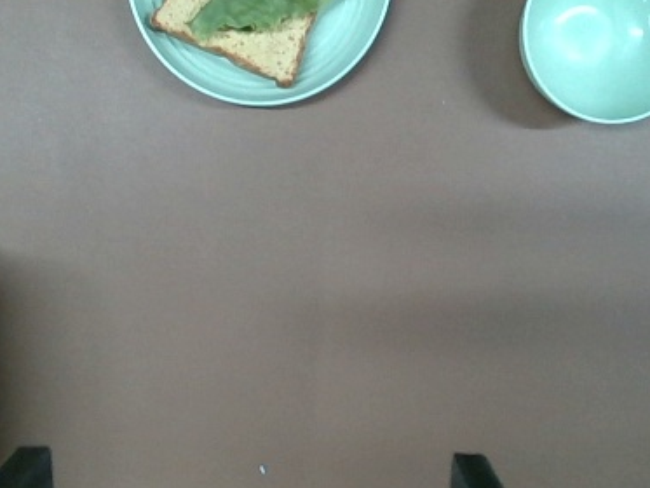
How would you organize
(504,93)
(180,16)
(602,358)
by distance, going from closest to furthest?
1. (180,16)
2. (504,93)
3. (602,358)

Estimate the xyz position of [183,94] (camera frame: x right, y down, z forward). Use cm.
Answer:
(-11.2, -11.8, 52.7)

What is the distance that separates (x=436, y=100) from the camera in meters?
0.54

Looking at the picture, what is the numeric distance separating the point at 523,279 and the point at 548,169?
0.300 feet

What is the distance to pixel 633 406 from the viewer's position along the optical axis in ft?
1.92

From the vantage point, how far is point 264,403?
1.848ft

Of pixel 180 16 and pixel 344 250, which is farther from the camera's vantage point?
pixel 344 250

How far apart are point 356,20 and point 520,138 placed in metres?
0.16

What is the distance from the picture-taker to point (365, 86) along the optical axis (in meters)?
0.53

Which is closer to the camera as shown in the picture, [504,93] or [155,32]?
[155,32]

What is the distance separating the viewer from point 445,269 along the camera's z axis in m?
0.56

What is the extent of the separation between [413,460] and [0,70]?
0.46 meters

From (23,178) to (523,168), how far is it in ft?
1.32

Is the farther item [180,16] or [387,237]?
[387,237]

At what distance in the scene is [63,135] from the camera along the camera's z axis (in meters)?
0.53

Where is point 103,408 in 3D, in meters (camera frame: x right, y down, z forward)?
(-0.185, 0.137, 0.557)

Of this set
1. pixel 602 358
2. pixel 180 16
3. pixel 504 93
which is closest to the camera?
pixel 180 16

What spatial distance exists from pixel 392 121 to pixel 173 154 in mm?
177

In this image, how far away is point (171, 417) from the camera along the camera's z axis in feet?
1.84

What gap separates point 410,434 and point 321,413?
0.08 metres

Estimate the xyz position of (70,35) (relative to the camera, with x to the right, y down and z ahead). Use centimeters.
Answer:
(-19.9, -16.3, 51.5)

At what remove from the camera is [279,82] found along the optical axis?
0.51 m

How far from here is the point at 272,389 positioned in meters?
0.56
